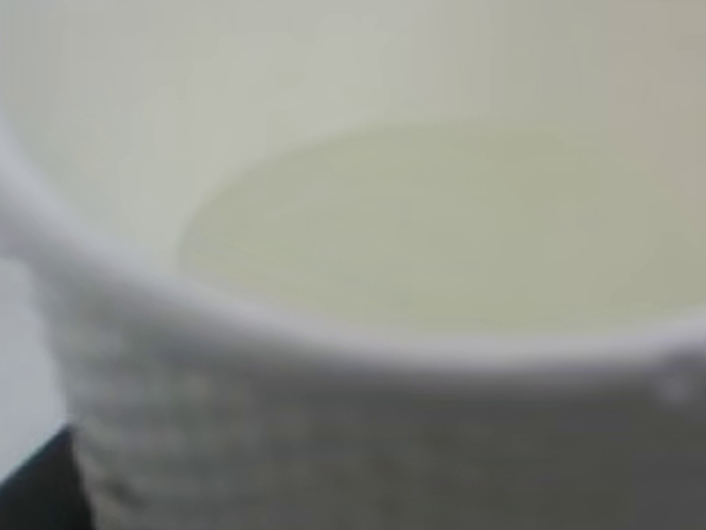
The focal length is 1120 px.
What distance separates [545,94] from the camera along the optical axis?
13.2cm

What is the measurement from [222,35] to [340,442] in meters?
0.068

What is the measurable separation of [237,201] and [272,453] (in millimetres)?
69

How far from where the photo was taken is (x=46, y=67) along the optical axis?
0.333 ft

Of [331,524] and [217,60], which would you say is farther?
[217,60]

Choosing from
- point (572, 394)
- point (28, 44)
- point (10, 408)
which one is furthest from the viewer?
point (10, 408)

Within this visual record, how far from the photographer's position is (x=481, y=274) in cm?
14.5

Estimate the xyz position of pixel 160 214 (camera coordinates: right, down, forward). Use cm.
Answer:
(-2.1, -0.6, 12.6)

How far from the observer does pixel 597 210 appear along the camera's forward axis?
0.136m

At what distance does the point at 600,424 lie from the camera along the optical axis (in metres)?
0.066

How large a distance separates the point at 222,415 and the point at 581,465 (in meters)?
0.022

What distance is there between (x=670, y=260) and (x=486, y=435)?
0.241 ft

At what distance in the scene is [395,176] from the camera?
14.0 cm

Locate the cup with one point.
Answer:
[461,333]

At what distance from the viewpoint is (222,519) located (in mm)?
77

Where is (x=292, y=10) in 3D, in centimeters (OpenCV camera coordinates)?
(-0.7, -2.9, 12.6)

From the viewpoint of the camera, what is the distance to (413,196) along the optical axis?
141mm

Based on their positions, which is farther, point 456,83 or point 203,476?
point 456,83
